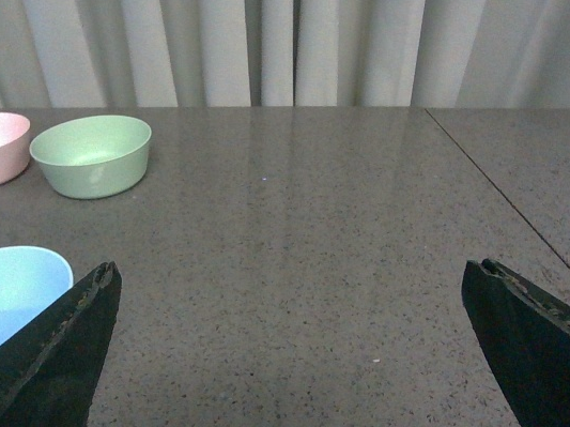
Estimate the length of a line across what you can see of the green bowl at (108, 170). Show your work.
Actual size ≈ 11.0 cm
Edges: (33, 157), (148, 157)
Apparent size = 148 - 33 = 115 px
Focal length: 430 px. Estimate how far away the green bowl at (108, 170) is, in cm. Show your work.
Distance = focal length × actual size / apparent size = 430 × 11.0 / 115 = 41.1 cm
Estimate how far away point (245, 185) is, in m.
0.438
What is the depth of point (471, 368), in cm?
25.1
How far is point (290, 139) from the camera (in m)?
0.535
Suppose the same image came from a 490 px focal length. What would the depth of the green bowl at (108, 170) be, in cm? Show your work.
Distance = focal length × actual size / apparent size = 490 × 11.0 / 115 = 46.9 cm
